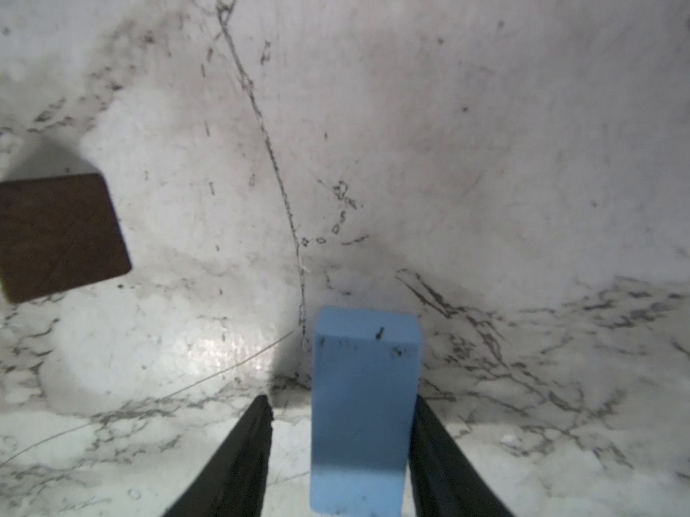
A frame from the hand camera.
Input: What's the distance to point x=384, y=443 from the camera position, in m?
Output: Maybe 0.08 metres.
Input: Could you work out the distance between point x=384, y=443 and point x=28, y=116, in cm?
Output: About 13 centimetres, straight-line.
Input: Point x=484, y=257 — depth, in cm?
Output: Maybe 8 centimetres.
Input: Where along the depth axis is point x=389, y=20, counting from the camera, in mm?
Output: It's roughly 68 millimetres from the lens.
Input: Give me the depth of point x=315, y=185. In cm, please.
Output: 8 centimetres.
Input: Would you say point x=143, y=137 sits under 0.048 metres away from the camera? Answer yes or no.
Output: no
